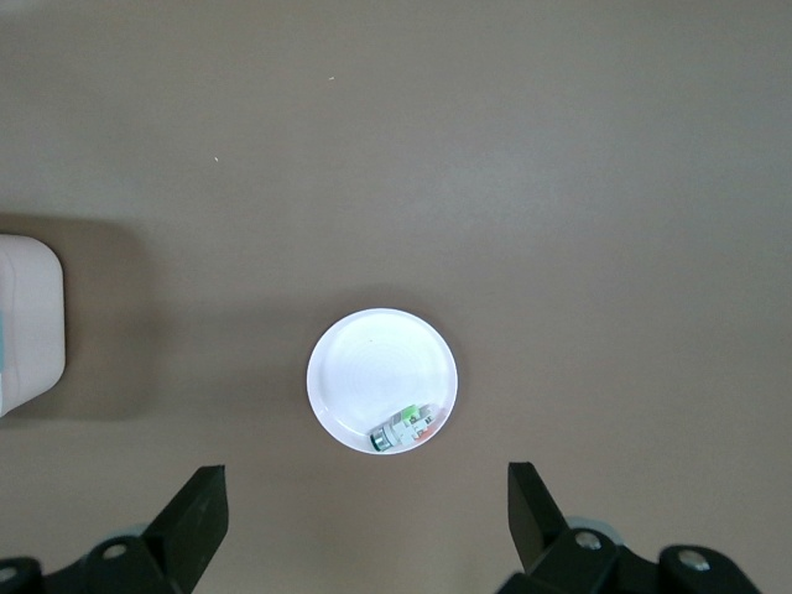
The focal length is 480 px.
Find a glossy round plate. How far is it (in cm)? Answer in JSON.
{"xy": [380, 361], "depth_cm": 59.9}
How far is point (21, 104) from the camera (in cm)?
57.0
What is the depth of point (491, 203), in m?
0.575
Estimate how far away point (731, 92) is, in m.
0.554
